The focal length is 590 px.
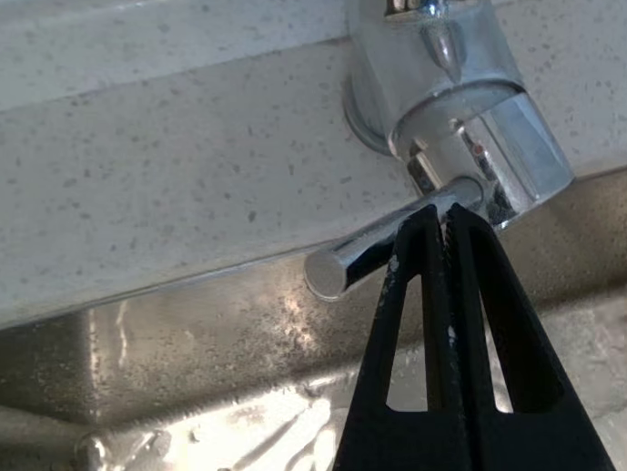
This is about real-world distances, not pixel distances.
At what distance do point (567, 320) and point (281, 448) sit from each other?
24.2 cm

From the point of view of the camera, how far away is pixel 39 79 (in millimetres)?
292

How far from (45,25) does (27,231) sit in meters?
0.093

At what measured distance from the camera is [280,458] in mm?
432

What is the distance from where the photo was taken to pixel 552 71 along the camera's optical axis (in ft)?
0.932

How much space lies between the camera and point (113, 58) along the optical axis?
0.292 m

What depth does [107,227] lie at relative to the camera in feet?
0.872

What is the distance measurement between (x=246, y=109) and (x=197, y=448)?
0.270 m

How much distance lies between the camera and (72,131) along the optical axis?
0.287m

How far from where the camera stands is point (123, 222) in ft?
0.873

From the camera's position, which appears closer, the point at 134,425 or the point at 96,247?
the point at 96,247

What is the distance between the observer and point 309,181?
269 mm

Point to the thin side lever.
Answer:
(354, 255)

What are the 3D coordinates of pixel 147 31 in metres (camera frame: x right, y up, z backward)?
(-0.076, 0.095, -0.287)

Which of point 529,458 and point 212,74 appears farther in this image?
point 212,74

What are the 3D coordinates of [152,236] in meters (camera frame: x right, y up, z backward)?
(-0.068, -0.001, -0.262)

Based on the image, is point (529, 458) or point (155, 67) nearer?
point (529, 458)
